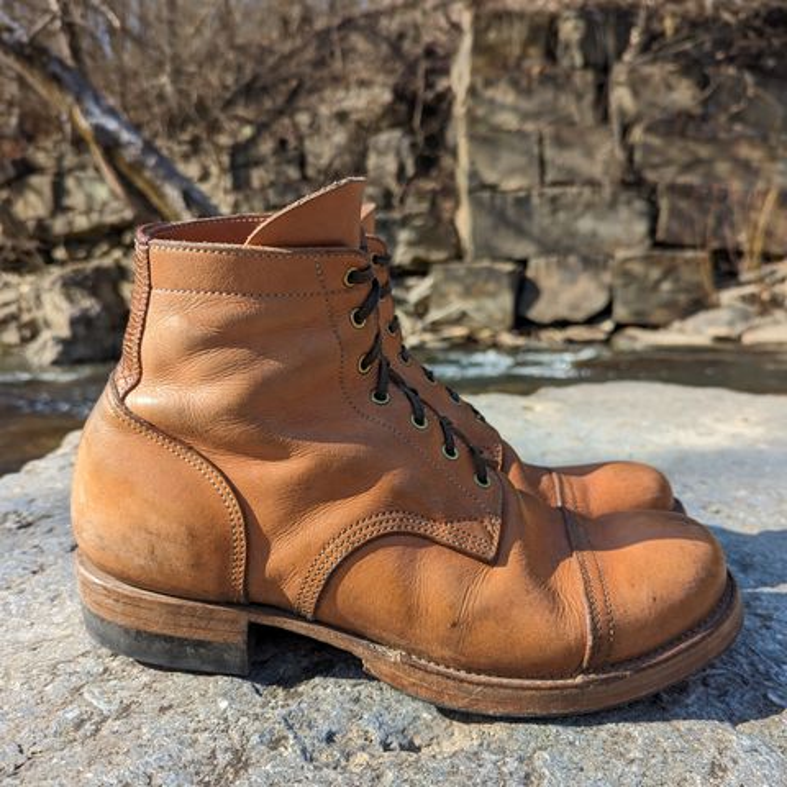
(1) Tell me how far it is between the boot shaft at (284, 400) and the boot sole at (392, 666). Use cm.
Solution: 13.0
(2) What does the boot sole at (392, 666) measure lengthwise in cm?
Solution: 29.0
